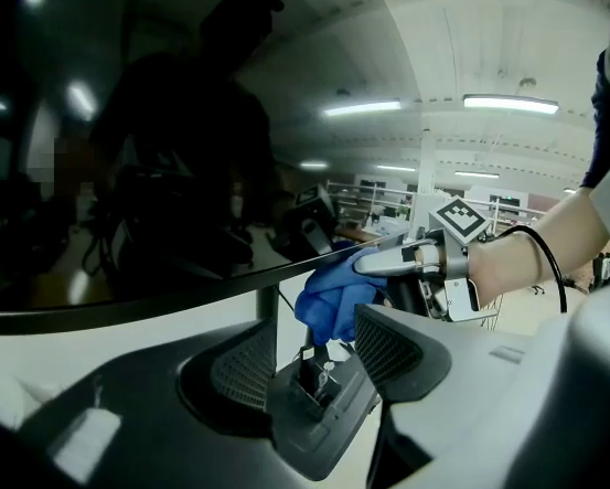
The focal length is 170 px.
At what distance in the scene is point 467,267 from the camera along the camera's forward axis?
15.2 centimetres

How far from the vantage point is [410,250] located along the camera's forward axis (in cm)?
19.0

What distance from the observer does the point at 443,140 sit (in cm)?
249.0

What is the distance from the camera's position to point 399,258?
0.190 m

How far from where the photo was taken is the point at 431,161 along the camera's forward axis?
2518mm

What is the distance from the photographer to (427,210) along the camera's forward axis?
2171mm

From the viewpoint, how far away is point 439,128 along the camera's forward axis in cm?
211.1

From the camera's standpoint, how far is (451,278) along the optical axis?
159mm
